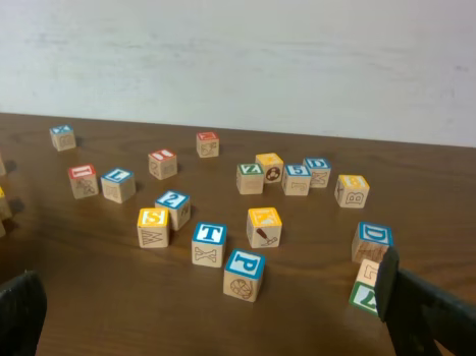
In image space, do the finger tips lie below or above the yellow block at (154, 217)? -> below
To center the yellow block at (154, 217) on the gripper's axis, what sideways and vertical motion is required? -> left: 2.3 inches; down: 4.1 inches
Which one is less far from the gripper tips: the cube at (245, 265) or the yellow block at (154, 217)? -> cube
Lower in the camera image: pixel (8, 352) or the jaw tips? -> pixel (8, 352)
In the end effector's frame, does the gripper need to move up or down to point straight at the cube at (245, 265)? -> down
